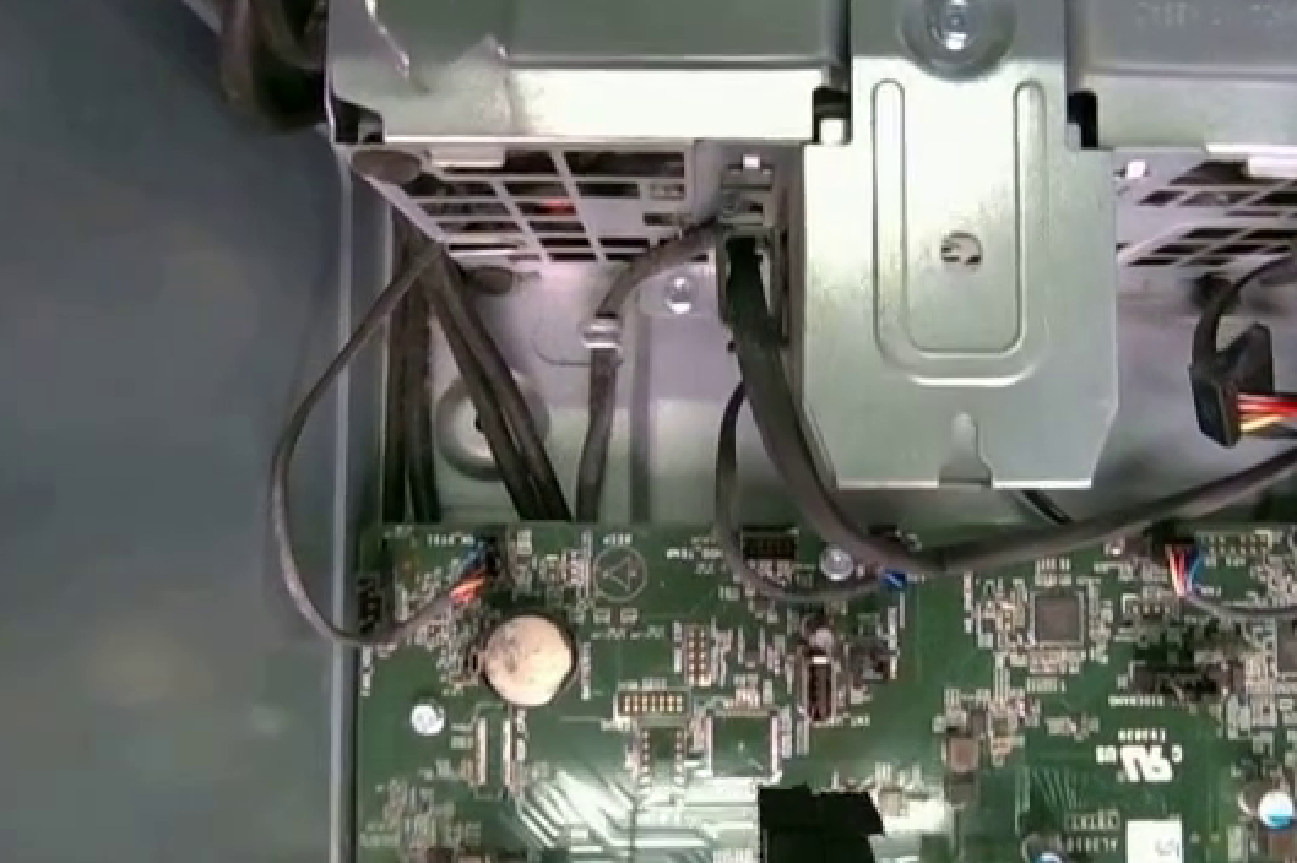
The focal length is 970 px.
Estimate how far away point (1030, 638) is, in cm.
22.6
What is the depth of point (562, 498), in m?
0.238
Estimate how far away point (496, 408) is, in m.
0.234
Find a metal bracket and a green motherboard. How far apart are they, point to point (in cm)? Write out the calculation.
Metal bracket: at (954, 300), depth ≈ 14.6 cm
Green motherboard: at (1057, 734), depth ≈ 22.5 cm
Difference across the image ≈ 10.0 cm
Depth difference = 22.5 - 14.6 = 7.9 cm
Straight-line distance = √(difference across the image² + depth difference²) = √(10.0² + 7.9²) = 12.7 cm
